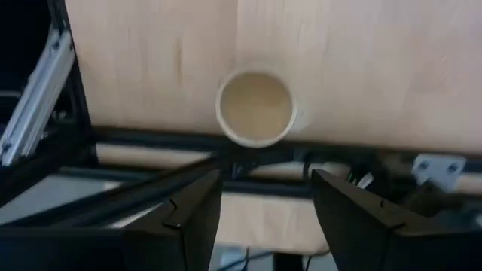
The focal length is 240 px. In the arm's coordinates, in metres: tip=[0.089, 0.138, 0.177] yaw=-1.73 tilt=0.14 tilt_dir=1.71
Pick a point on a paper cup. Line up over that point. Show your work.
Paper cup: at (255, 107)
Where the gripper would land: (270, 122)
Offset right in the picture ~ -0.011 m
Offset up in the picture ~ 0.011 m
Picture right, in the arm's axes = (cos(yaw), sin(yaw)) = (cos(-1.73), sin(-1.73)) = (-0.159, -0.987)
Picture up, in the arm's axes = (-sin(yaw), cos(yaw)) = (0.987, -0.159)
Move = offset right * picture right + offset up * picture up = -0.011 * (-0.159, -0.987) + 0.011 * (0.987, -0.159) = (0.013, 0.009) m
New position = tip + move = (0.089, 0.138) + (0.013, 0.009) = (0.102, 0.147) m
Length of the move = sqrt(0.013**2 + 0.009**2) = 0.016 m
Lined up to begin with (within 0.02 m)? 0.016 < 0.02, so yes
